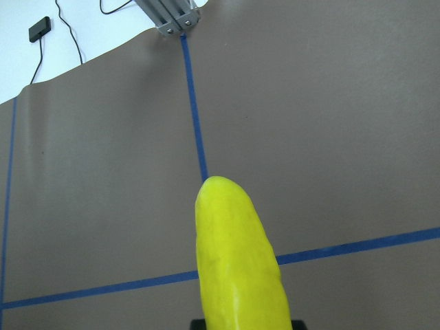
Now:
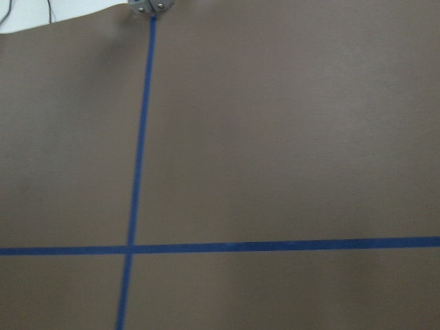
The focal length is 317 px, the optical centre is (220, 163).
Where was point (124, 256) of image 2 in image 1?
hidden
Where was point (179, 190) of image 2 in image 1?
[255, 203]
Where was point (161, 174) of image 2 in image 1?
hidden
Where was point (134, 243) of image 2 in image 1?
hidden
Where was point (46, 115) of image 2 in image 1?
[103, 154]
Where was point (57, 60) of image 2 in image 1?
[100, 98]
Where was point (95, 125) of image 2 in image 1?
[153, 154]
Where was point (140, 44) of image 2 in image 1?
[177, 64]
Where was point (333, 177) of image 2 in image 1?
[421, 158]
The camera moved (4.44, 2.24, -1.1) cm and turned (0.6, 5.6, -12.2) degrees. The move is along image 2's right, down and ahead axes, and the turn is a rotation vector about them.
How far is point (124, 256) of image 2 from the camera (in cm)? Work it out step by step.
In image 1: hidden, so can't triangulate
Estimated depth ≈ 38.3 cm
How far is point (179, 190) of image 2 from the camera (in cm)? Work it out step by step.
In image 1: (255, 203)
Lens distortion: small
Corrected for the turn = (255, 203) rotated by (-0.6, -5.6, 12.2) degrees = (215, 209)
Parallax in x = 215 − 179 = 36 px
Pixels from centre = 215 − 220 = -5 px
Depth = (focal length × move right − pixels from centre × move ahead) ÷ parallax = (317 × 4.44 − (-5) × (-1.1)) ÷ 36 = (1407.48 − 5.5) ÷ 36 = 1401.98 ÷ 36 = 38.9 cm
